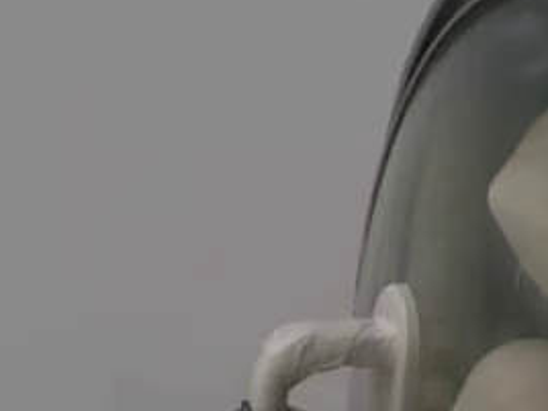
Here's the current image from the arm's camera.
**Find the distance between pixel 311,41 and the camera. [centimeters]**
55.4 cm

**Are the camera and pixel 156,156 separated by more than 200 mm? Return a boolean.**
true

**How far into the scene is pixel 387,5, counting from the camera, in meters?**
0.568 m

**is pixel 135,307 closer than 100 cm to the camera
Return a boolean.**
true

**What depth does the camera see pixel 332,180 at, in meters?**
0.532 m

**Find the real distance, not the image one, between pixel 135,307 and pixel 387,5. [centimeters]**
31.4 cm

